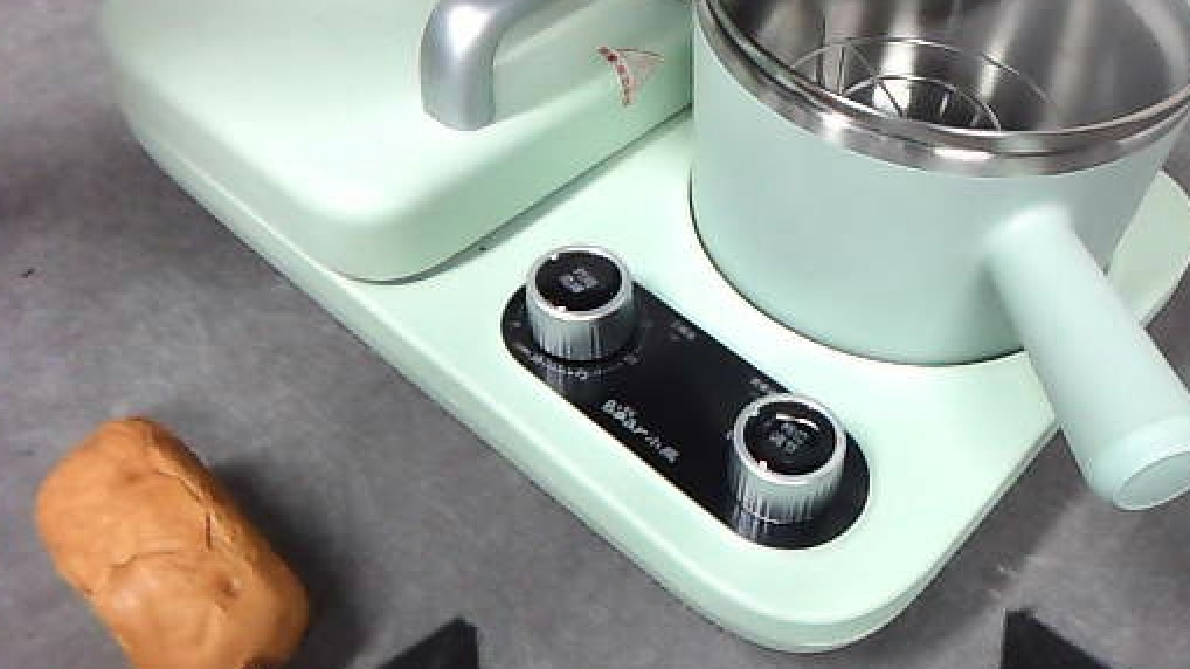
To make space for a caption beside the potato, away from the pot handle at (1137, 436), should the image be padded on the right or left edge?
left
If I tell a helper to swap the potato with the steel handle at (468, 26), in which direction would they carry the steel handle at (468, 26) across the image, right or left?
left
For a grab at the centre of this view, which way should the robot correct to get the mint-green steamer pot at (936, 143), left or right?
right
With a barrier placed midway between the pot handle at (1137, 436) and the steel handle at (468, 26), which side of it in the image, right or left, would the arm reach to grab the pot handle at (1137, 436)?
right
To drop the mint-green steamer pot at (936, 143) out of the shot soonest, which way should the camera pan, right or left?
left
